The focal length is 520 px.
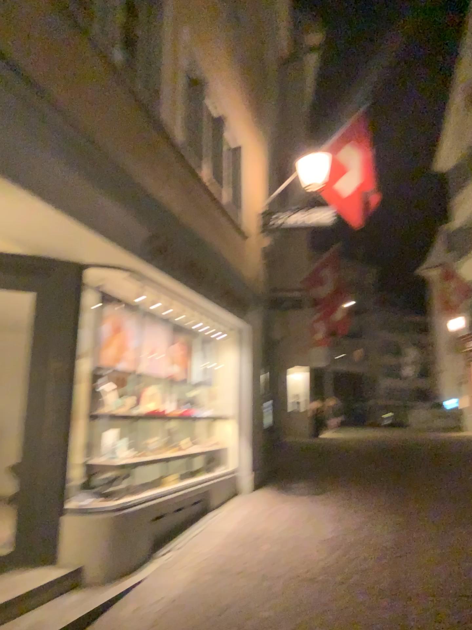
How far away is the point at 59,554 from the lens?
3.87m

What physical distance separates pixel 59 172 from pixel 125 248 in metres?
0.99

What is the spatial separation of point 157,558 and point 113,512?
0.67 m

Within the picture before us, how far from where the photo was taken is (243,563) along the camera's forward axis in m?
4.39

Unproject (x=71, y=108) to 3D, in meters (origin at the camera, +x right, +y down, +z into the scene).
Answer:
(-1.14, -1.40, 3.67)

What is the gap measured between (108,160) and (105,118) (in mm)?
328

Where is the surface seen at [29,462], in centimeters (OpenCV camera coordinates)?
(-155, 116, 396)

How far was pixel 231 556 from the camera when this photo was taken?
4570 mm

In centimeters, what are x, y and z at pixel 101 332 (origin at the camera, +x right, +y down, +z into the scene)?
(-125, 22, 487)

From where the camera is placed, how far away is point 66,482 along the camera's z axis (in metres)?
4.05

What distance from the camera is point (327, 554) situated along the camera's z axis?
4.63 m

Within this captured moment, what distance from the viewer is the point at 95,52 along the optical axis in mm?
4246

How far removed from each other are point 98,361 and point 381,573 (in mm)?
2979

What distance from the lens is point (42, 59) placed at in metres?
3.33

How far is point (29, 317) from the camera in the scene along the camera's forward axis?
416 cm

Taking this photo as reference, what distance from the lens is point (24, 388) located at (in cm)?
406
